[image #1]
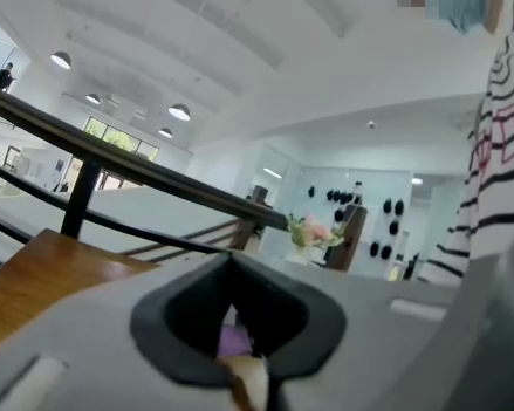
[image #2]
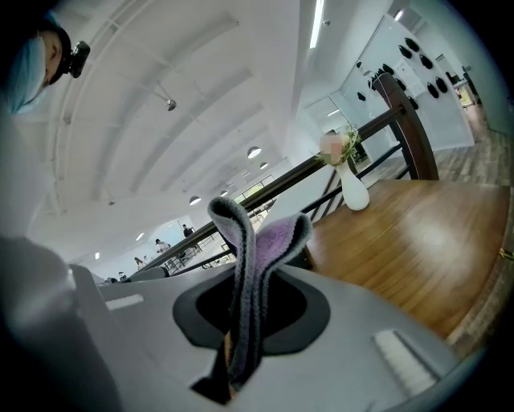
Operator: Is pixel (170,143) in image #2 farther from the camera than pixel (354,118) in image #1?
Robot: yes
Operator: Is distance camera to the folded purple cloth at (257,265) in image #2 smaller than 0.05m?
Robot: no
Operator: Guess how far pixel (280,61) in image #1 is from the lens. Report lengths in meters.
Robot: about 3.28m
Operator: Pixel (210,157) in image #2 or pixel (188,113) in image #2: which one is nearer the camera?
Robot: pixel (188,113) in image #2
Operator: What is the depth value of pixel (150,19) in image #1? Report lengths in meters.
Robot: about 2.12m
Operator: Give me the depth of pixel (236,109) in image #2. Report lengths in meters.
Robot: about 3.67m
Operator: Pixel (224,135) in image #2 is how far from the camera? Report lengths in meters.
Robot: about 4.56m
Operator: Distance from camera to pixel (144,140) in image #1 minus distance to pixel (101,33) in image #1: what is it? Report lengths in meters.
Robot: about 3.16m
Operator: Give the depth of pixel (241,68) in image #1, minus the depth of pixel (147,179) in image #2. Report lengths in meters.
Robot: -0.58m
